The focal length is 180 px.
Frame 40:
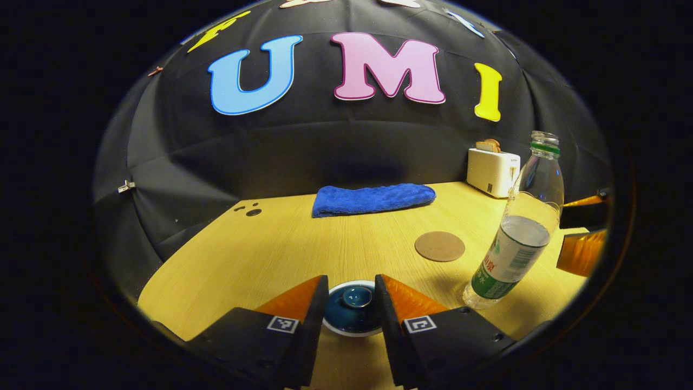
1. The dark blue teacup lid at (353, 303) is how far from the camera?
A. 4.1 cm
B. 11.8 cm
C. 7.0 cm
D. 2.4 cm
B
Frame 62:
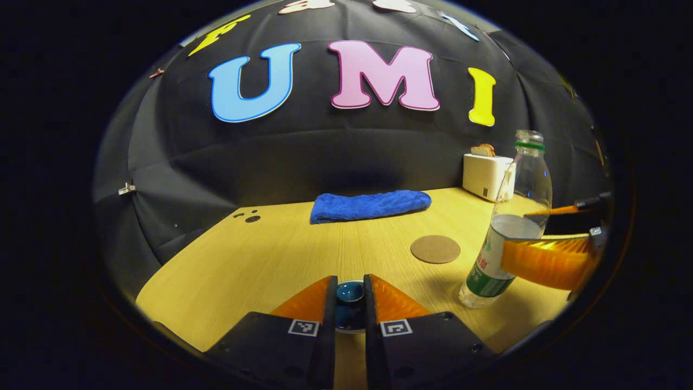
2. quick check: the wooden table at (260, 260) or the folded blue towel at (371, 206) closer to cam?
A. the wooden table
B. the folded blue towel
A
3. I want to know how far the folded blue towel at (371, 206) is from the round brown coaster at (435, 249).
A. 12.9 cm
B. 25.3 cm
B
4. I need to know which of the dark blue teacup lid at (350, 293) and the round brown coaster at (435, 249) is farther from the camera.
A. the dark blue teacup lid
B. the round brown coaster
B
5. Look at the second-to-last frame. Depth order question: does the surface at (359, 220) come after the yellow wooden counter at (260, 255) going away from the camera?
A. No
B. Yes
B
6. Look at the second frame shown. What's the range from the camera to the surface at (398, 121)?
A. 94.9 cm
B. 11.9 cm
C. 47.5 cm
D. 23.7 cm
C
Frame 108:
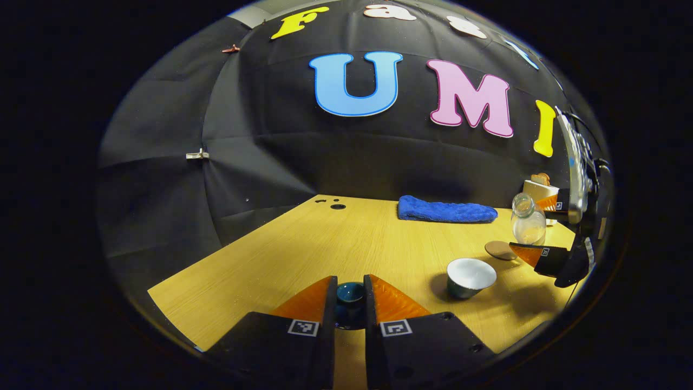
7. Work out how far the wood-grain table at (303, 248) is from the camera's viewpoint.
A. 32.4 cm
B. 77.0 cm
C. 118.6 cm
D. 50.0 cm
A
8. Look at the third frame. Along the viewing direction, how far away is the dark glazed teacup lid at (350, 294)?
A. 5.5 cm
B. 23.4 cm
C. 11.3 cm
C
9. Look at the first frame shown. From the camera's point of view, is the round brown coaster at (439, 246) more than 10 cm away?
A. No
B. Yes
B
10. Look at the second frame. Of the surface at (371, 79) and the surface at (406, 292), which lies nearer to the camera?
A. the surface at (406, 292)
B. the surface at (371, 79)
A
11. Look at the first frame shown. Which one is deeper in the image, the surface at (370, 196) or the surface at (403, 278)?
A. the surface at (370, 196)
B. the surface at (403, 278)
A
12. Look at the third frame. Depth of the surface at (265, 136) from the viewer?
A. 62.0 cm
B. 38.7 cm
A
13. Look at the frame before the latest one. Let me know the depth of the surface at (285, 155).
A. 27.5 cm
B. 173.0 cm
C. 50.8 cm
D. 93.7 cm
C
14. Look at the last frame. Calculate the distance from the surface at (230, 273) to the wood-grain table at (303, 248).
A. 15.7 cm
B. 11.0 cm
A
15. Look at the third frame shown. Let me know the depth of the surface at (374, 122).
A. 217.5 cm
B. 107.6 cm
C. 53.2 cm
C
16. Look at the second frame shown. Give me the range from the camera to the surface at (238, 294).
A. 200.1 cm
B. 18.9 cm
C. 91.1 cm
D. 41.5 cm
B
